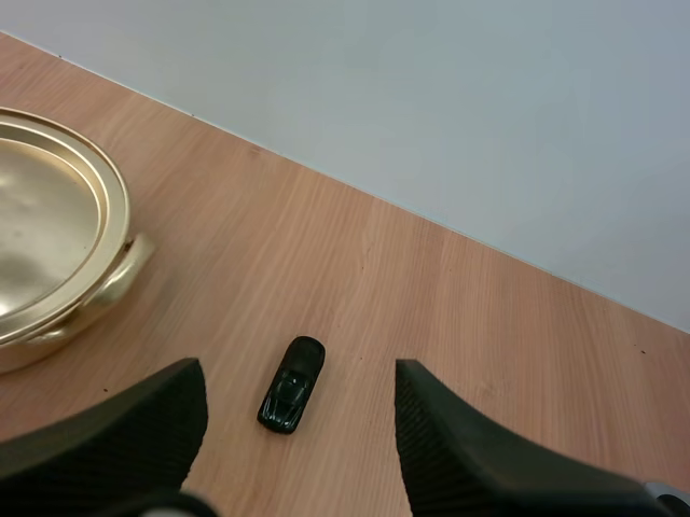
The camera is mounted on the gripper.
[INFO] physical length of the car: 6.7 cm
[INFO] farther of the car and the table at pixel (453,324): the table
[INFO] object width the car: 2.7 cm
